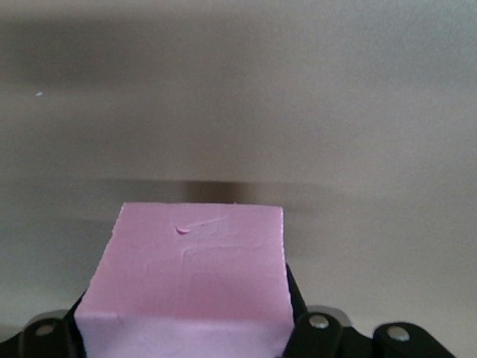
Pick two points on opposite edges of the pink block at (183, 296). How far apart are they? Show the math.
Real span ≈ 6.0 cm
Endpoints: (84, 296), (289, 296)
Span in the image = 289 - 84 = 205 px
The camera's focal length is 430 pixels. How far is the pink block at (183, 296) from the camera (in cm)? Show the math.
Distance = focal length · real span / span in the image = 430 · 6.0 / 205 = 12.6 cm
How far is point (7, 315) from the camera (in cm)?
23.9
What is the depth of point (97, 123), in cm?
19.7
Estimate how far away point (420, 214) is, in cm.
19.4
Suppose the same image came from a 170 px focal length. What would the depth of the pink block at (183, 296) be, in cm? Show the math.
Distance = focal length · real span / span in the image = 170 · 6.0 / 205 = 5.0 cm
